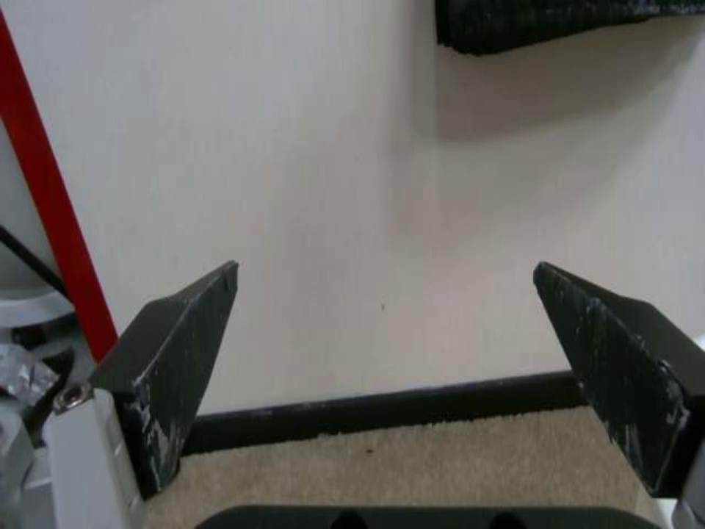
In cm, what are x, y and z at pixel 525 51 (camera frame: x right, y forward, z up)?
(18.2, 36.7, 16.9)

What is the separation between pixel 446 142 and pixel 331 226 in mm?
149

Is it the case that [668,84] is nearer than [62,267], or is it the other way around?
[668,84]

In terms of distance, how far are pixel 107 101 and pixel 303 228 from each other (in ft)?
0.745

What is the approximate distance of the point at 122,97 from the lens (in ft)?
1.204

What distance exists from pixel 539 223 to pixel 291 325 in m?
0.329

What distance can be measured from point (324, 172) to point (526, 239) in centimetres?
25.9

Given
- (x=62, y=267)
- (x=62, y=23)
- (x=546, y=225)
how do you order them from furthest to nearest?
(x=62, y=267), (x=546, y=225), (x=62, y=23)

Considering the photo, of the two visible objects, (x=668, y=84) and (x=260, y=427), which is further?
(x=260, y=427)

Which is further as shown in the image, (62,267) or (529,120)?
(62,267)

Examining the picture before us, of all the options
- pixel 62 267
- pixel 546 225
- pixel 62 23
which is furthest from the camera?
pixel 62 267

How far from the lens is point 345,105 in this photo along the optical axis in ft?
1.232

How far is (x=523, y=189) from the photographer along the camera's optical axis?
42.0 cm

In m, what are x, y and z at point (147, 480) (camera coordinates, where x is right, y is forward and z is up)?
(-0.045, 0.078, -0.035)

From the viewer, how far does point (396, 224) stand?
428 mm

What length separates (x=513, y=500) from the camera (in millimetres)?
453

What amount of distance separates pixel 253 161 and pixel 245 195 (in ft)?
0.105

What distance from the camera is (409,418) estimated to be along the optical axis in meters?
0.530

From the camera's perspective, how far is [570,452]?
49.1cm

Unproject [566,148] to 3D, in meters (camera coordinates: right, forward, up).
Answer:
(0.248, 0.405, 0.102)

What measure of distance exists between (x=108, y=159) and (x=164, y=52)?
0.114m

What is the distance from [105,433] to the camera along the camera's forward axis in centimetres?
6.7

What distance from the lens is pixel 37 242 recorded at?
65.7 centimetres
